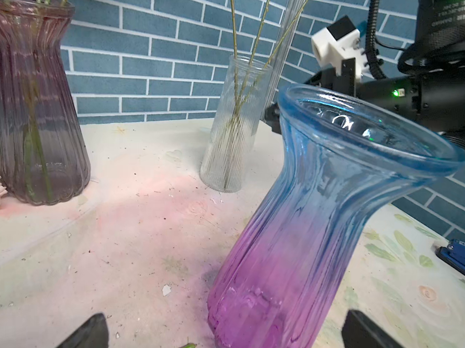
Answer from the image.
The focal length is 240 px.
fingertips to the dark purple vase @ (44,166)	311 millimetres
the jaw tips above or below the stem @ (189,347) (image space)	above
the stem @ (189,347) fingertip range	171 millimetres
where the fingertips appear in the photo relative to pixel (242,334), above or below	above
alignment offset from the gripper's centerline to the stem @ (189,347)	35 millimetres left, 150 millimetres down
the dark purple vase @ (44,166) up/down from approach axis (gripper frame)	35 millimetres down
